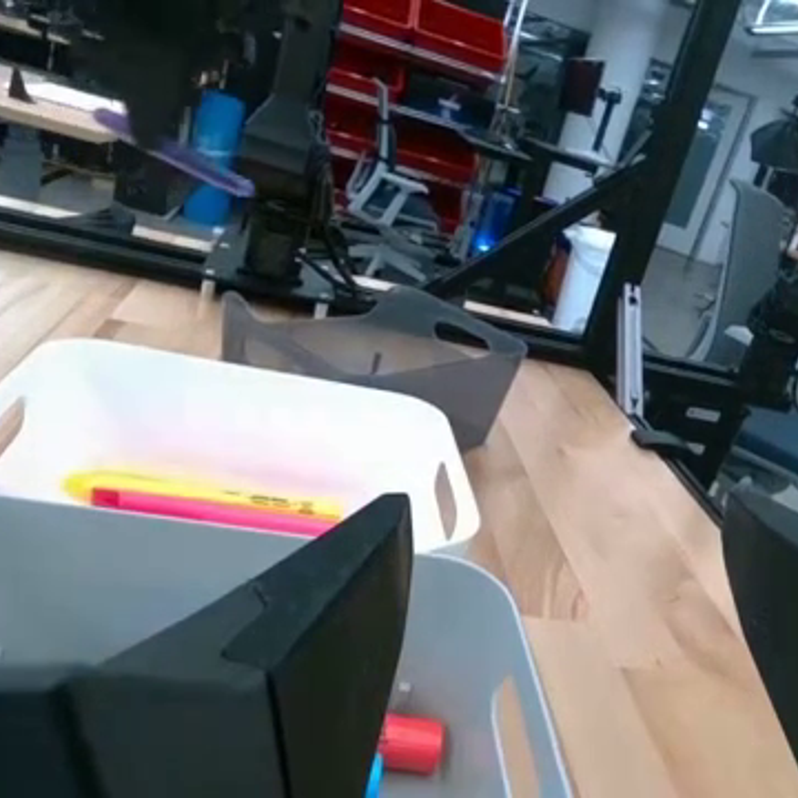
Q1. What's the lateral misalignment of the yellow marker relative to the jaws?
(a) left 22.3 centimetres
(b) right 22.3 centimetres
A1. (a) left 22.3 centimetres

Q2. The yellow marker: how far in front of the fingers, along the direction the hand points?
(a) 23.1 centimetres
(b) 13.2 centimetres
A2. (a) 23.1 centimetres

